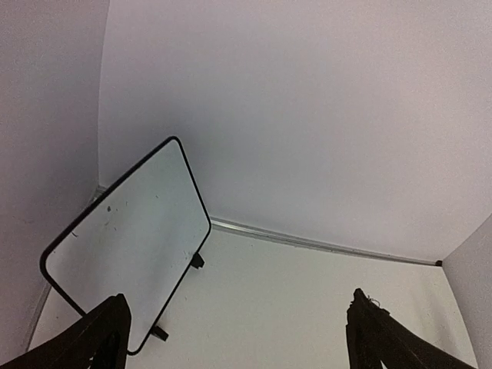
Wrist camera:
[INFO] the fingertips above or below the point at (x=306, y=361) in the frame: Above
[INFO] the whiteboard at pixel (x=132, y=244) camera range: 327 mm
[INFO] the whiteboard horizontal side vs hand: Left
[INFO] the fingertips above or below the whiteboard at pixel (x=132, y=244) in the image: Below
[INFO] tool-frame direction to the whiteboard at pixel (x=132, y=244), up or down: Down
